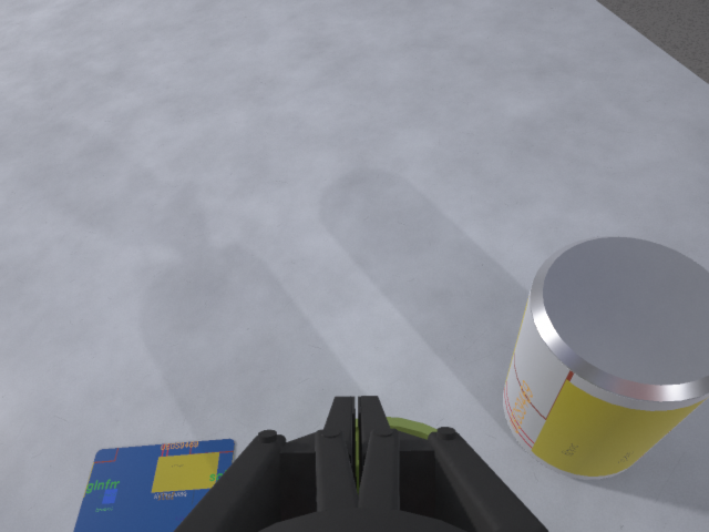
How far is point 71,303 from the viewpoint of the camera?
0.37 metres

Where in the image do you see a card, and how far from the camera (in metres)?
(151, 484), 0.272 metres

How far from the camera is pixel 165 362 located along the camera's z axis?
1.055 feet

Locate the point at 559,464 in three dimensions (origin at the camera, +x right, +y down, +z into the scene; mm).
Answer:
(101, 98, 236)

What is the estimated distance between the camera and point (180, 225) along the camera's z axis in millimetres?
402

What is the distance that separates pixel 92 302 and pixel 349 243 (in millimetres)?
200

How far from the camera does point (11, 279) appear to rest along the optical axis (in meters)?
0.39

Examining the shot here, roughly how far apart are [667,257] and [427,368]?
5.76 inches

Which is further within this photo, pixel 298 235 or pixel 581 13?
pixel 581 13

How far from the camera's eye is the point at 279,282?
1.151 feet

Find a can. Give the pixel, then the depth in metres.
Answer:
[608,355], 0.170 metres

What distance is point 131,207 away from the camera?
0.42m

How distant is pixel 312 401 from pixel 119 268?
0.20 metres

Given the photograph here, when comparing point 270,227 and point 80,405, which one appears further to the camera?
point 270,227

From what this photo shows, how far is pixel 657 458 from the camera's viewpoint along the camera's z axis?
0.25 metres

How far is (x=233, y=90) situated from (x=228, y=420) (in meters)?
0.37

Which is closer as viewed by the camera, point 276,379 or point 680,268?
point 680,268

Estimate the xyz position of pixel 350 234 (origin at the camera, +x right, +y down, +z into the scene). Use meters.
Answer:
(-0.003, -0.024, 0.370)

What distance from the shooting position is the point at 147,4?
698 millimetres
